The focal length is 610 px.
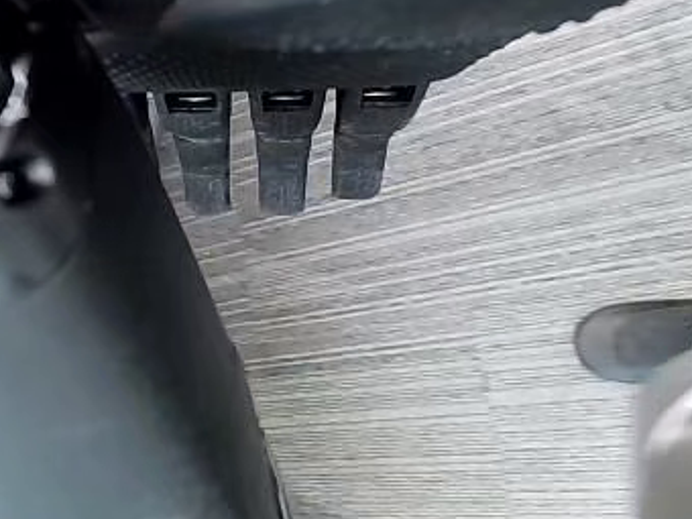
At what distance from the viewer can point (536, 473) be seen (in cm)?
61.5

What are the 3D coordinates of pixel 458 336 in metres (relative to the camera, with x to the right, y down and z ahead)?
(0.107, 0.076, 0.634)

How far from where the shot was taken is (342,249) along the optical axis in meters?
0.664

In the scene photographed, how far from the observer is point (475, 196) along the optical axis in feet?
2.071

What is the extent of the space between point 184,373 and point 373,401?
1.974 feet

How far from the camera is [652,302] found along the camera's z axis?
1.902 feet

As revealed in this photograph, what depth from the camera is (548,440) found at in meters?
0.613

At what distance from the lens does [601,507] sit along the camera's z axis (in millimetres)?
599

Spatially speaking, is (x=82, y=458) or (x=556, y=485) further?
(x=556, y=485)

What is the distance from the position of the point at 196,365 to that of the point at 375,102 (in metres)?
0.072

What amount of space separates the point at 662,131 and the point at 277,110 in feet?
1.831

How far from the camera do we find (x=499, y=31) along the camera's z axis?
0.066 m

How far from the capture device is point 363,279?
658mm

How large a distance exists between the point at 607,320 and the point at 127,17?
57.5cm

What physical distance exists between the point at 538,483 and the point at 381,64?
601mm

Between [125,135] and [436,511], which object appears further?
[436,511]

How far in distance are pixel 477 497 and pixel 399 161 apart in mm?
340

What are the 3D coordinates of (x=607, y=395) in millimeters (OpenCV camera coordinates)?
(229, 122, 600)

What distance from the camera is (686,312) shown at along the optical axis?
0.518m

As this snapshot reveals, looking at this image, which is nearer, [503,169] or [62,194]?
[62,194]

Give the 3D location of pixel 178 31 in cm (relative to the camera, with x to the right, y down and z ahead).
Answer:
(-1.8, -2.4, 6.2)
